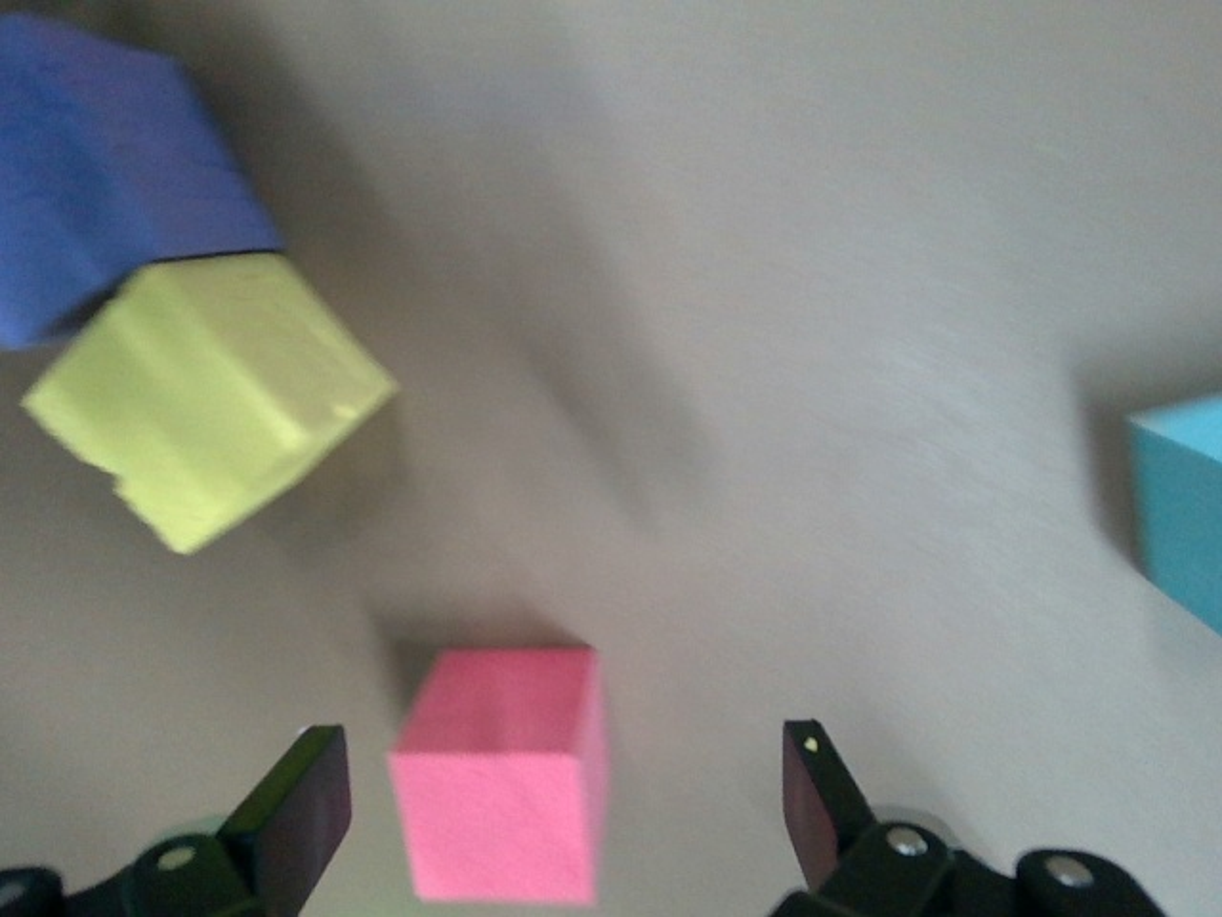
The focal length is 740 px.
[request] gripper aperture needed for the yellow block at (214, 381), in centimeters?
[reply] 7.9
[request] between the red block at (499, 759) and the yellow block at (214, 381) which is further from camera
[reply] red block
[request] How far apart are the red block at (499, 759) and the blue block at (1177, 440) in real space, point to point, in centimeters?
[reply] 22.1
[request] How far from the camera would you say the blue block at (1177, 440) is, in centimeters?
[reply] 21.2
